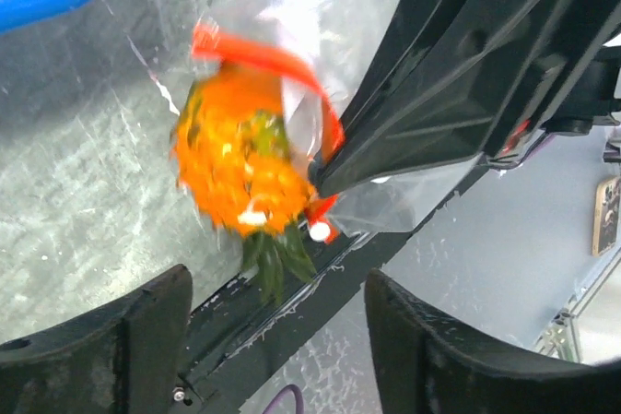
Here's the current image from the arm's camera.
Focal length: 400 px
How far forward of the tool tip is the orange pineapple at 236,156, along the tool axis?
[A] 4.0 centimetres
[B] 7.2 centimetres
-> A
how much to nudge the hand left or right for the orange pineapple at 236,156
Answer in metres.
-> Left: 0.017 metres
